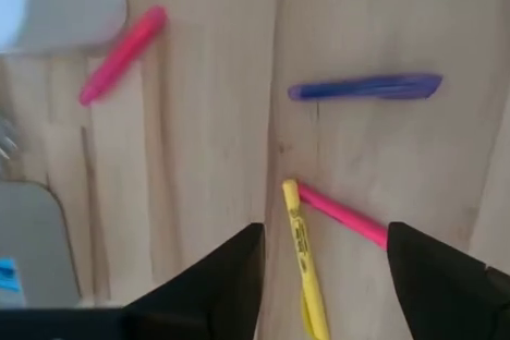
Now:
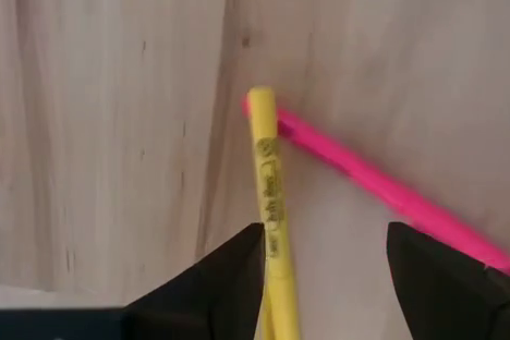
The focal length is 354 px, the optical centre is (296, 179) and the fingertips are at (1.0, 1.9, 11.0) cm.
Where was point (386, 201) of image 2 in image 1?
[371, 238]
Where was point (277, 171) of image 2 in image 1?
[301, 225]
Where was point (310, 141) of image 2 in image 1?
[320, 206]
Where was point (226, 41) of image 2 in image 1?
[270, 150]
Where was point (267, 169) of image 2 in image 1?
[296, 224]
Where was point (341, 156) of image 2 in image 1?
[340, 214]
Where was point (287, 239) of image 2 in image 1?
[311, 261]
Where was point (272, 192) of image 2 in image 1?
[299, 236]
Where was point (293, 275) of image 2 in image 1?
[318, 280]
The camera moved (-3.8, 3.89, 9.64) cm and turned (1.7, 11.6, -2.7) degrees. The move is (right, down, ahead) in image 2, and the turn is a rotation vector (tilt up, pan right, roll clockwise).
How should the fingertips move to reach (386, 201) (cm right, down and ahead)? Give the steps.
Same point in image 1: (371, 238)
Lens distortion: small
With the camera's turn undone = (371, 238) rotated by (-1.7, -11.6, 2.7) degrees = (295, 249)
Parallax in x = 295 − 386 = -91 px
Pixels from centre = 295 − 296 = -1 px
Depth = (focal length × move right − pixels from centre × move ahead) / parallax = (354 × (-3.8) − (-1) × 9.64) / (-91) = (-1345.2 − (-9.64)) / (-91) = -1335.56 / (-91) = 14.7 cm
Right of the camera = (x − centre x) × depth / focal length = (386 − 296) × 14.7 / 354 = 3.7 cm
Down from the camera = (y − centre y) × depth / focal length = (201 − 179) × 14.7 / 354 = 0.9 cm
From the fingertips = (right, down, depth) − fingertips = (3.7, 0.9, 14.7) − (1.0, 1.9, 11.0) = (2.7, -1.0, 3.7) cm
Is that point where the fingertips would close? no
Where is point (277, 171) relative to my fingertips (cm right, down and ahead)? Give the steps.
Same point in image 1: (301, 225)
Lens distortion: small
With the camera's turn undone = (301, 225) rotated by (-1.7, -11.6, 2.7) degrees = (226, 235)
Parallax in y = 235 − 171 = 64 px
Pixels from centre = 235 − 179 = 56 px
Depth = (focal length × move down − pixels from centre × move ahead) / parallax = (354 × 3.89 − 56 × 9.64) / 64 = (1377.06 − 539.84) / 64 = 837.22 / 64 = 13.1 cm
Right of the camera = (x − centre x) × depth / focal length = (277 − 296) × 13.1 / 354 = -0.7 cm
Down from the camera = (y − centre y) × depth / focal length = (171 − 179) × 13.1 / 354 = -0.3 cm
From the fingertips = (right, down, depth) − fingertips = (-0.7, -0.3, 13.1) − (1.0, 1.9, 11.0) = (-1.7, -2.2, 2.1) cm
Is that point where the fingertips would close? no
